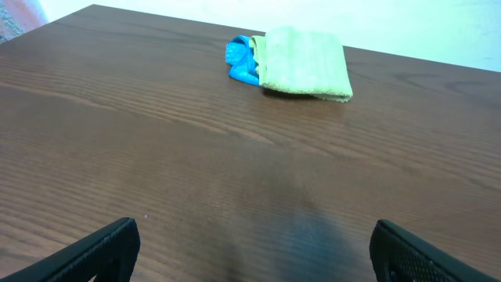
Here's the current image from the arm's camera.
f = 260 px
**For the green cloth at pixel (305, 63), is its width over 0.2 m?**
no

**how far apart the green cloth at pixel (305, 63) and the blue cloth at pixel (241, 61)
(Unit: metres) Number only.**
0.105

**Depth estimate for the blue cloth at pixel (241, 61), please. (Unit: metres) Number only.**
0.417

